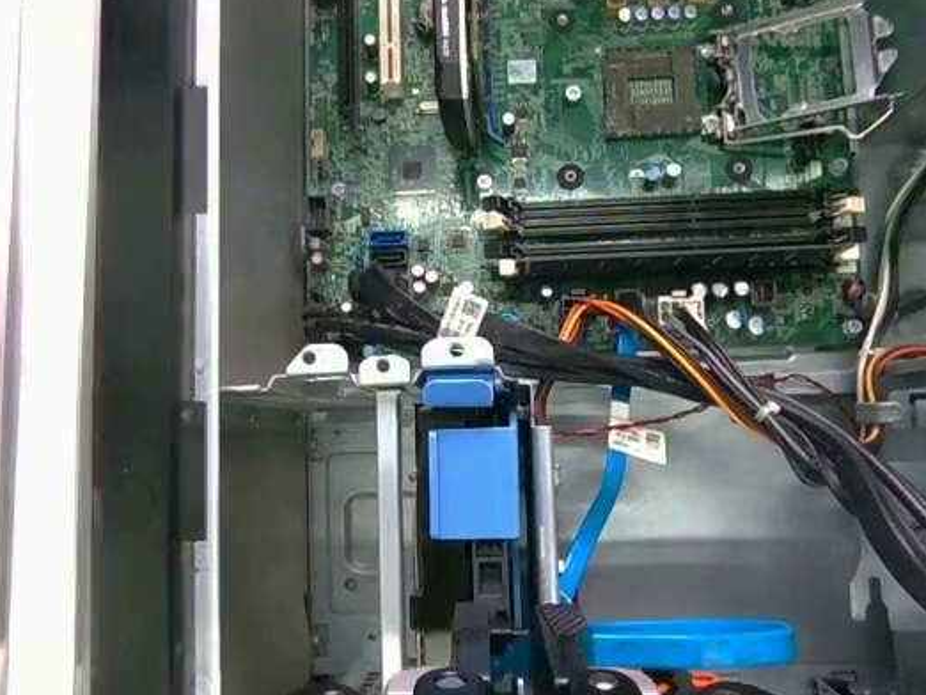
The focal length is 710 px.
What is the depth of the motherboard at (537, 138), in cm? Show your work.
True size: about 24.4 cm
Opposite edges: (310, 137), (849, 141)
Size in pixels = sqrt((849 - 310)^2 + (141 - 137)^2) = 539 px
Distance = focal length * true size / size in pixels = 710 * 24.4 / 539 = 32.1 cm
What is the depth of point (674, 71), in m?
0.320
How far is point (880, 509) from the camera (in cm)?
20.8
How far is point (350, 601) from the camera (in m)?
0.320
